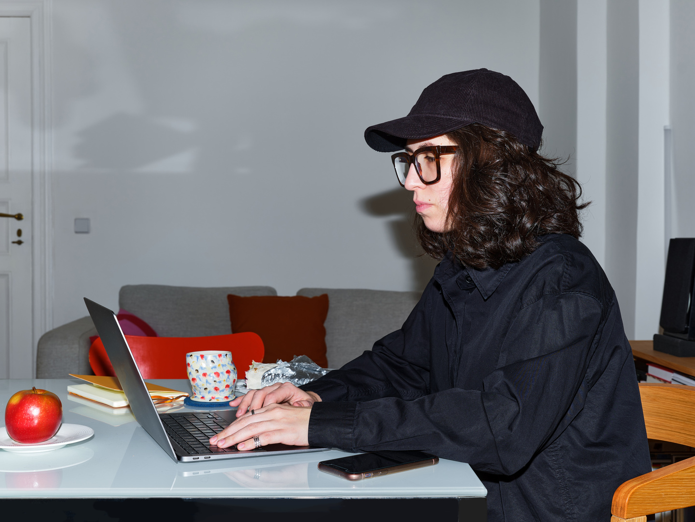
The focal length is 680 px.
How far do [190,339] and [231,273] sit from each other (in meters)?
1.82

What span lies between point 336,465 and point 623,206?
258 cm

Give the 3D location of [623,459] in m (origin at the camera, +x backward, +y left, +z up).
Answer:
(-1.02, -0.41, -0.29)

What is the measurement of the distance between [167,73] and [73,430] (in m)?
3.00

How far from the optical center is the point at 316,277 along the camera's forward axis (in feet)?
12.4

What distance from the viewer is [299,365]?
1426 mm

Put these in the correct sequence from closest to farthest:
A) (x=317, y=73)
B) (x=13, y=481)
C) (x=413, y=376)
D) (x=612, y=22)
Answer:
(x=13, y=481) → (x=413, y=376) → (x=612, y=22) → (x=317, y=73)

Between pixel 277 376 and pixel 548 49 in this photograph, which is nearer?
pixel 277 376

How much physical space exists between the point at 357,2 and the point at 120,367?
126 inches

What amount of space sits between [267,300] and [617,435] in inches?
94.3

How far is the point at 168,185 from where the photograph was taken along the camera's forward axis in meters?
3.71

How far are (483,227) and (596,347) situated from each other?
9.9 inches

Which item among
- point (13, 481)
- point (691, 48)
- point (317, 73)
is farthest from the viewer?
point (317, 73)

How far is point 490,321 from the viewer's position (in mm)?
1080

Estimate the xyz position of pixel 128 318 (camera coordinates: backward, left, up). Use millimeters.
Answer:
(-3137, 1008, -264)

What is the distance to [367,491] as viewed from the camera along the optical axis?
0.79 meters

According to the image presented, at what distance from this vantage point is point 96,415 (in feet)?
3.83

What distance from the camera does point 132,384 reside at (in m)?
0.94

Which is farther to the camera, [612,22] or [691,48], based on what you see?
[612,22]

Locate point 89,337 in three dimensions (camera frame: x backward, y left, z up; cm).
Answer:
(-293, 111, -33)

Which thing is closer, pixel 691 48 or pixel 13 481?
pixel 13 481

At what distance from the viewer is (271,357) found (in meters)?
3.17

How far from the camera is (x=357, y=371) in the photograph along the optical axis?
132 centimetres
